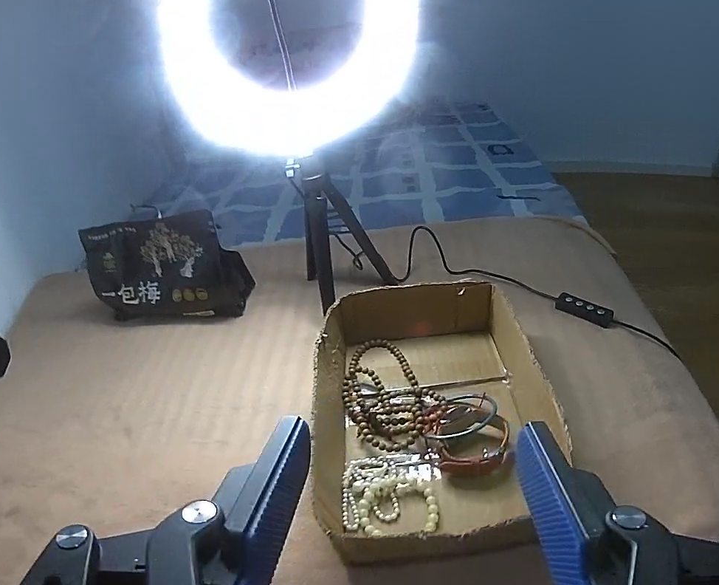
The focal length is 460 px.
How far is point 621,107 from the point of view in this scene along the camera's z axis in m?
1.53

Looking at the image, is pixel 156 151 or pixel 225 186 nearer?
pixel 225 186

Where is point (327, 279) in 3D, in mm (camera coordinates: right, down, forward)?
(-36, -14, 510)

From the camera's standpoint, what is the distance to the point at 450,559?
27.7 centimetres

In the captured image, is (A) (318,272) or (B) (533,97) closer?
(A) (318,272)

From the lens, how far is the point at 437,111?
4.762 ft

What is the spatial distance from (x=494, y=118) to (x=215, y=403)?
1.23 meters

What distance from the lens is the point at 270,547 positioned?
0.08m

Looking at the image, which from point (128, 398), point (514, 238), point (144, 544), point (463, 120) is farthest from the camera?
point (463, 120)

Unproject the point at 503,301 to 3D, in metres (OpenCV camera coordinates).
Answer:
(0.137, 0.009, 0.421)

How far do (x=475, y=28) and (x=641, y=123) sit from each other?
0.81 m

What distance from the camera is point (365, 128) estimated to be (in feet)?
4.01

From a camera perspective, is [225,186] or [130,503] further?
[225,186]

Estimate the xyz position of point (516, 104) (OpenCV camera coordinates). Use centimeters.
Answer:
(59.4, -74.0, 158.8)

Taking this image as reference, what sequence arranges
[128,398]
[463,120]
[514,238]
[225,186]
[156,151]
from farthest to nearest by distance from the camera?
[463,120] → [156,151] → [225,186] → [514,238] → [128,398]

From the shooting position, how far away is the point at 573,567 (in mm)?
66

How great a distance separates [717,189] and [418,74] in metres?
1.37

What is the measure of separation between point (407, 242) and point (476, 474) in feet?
1.34

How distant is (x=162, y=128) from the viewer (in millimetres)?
1199

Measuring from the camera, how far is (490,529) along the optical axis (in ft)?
0.78

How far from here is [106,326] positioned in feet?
1.95

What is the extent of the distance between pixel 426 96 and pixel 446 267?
4.045ft

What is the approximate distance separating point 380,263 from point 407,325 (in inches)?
4.72
